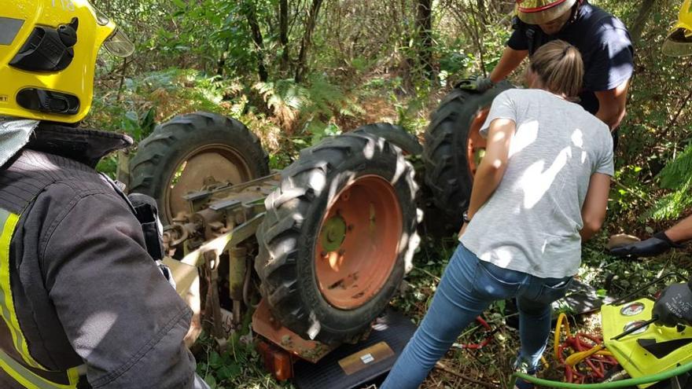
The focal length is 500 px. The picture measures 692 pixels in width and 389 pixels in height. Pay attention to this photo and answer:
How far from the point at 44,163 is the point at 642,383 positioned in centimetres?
227

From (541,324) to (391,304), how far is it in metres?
1.22

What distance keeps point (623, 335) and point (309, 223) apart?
5.31ft

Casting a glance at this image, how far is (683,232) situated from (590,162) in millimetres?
588

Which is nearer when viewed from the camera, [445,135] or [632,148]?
[445,135]

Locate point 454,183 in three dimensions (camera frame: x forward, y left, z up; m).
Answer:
(3.67, -0.79, 0.08)

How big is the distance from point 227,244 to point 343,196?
31.1 inches

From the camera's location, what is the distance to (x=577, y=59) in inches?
93.0

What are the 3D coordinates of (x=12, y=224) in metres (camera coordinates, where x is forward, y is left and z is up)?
(1.07, 0.71, -0.06)

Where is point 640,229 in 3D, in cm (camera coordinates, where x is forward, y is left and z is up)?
(453, -266, -32)

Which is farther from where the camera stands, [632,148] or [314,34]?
[314,34]

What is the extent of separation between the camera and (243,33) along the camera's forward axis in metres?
6.38

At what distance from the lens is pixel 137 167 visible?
3.42m

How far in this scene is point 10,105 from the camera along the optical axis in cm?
120

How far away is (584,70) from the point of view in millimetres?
3160

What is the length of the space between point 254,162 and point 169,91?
2.43 metres

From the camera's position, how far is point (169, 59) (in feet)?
24.9

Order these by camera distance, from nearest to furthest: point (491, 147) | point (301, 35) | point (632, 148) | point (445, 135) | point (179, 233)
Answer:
point (491, 147) → point (179, 233) → point (445, 135) → point (632, 148) → point (301, 35)

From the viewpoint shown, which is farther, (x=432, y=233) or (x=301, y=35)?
(x=301, y=35)

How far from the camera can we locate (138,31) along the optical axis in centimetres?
767

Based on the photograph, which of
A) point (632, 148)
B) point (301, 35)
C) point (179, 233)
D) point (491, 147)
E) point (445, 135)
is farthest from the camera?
point (301, 35)

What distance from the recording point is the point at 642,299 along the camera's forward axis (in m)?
2.67

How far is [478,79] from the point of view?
396 cm
